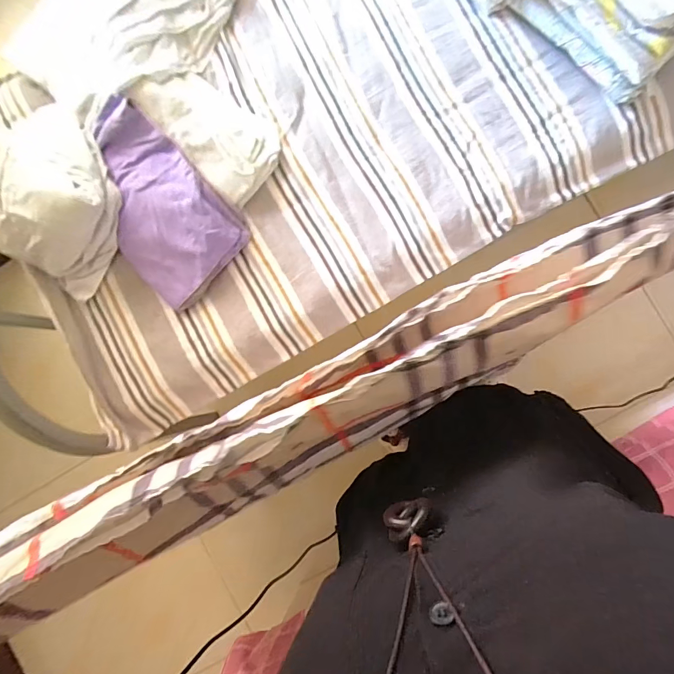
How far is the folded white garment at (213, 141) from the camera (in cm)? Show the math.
Edges: (143, 80), (256, 193)
Physical span ≈ 33.1 cm
Span in pixels = √((256 − 143)² + (193 − 80)²) = 160 px
Focal length ≈ 410 px
Depth = focal length × physical span / span in pixels = 410 × 33.1 / 160 = 84.8 cm
